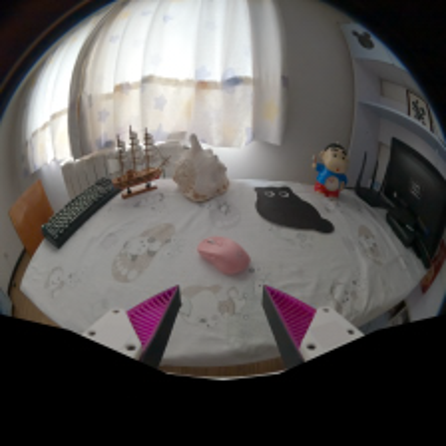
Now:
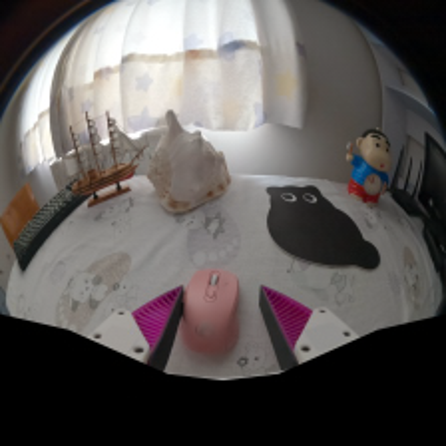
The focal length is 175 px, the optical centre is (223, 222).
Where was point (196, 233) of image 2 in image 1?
[213, 212]
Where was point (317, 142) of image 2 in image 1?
[293, 154]
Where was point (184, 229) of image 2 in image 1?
[206, 210]
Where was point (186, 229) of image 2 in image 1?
[207, 210]
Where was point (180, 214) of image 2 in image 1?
[200, 202]
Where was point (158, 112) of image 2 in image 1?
[170, 128]
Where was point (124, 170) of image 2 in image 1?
[154, 172]
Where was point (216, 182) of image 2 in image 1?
[221, 183]
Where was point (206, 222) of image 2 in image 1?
[218, 206]
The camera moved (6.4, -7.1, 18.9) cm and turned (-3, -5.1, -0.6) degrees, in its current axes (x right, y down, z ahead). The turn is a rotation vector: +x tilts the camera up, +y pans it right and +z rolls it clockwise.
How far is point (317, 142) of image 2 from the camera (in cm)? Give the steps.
Match in image 1: (293, 154)
Lens distortion: too large to triangulate
Estimated depth ~ 57.8 cm
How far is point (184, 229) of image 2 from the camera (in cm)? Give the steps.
Match in image 1: (206, 210)
Lens distortion: small
Corrected for the turn = (206, 210) rotated by (3, 5.1, 0.6) degrees = (222, 201)
Shift in x = 222 - 184 = 38 px
Pixels from centre = 222 - 223 = -1 px
Depth = (focal length * move right - pixels from centre * move ahead) / shift = (175 * 6.4 - (-1) * 18.9) / 38 = (1120 - (-18.9)) / 38 = 1138.9 / 38 = 30.0 cm
